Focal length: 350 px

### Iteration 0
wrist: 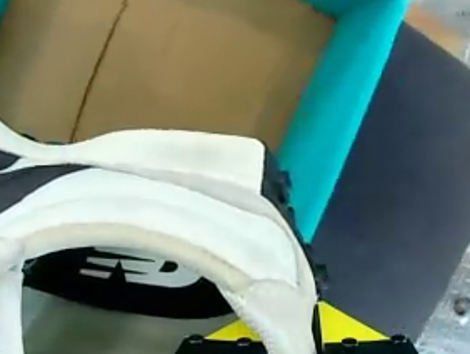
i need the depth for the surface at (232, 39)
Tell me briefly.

The distance between the lens and the surface at (232, 39) is 0.334m.

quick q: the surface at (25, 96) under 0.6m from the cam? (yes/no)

Yes

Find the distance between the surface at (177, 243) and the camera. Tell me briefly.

The z-distance from the camera to the surface at (177, 243) is 0.086m.

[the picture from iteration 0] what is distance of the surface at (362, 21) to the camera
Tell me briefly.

The distance from the camera to the surface at (362, 21) is 0.264m.


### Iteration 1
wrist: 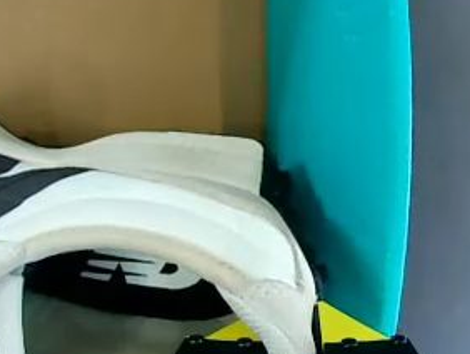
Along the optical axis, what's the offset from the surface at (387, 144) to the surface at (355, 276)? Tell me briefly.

Compared with the surface at (387, 144), the surface at (355, 276) is farther from the lens by 0.026m.

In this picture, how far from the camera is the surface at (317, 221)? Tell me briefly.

The range from the camera to the surface at (317, 221) is 0.168m.

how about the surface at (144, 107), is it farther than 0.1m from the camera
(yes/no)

Yes

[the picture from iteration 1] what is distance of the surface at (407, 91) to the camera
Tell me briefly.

The surface at (407, 91) has a depth from the camera of 0.102m.

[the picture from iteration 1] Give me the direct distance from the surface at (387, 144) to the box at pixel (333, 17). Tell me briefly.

A string stretched from the surface at (387, 144) to the box at pixel (333, 17) would measure 0.064m.

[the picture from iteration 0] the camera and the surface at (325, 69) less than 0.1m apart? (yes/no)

No

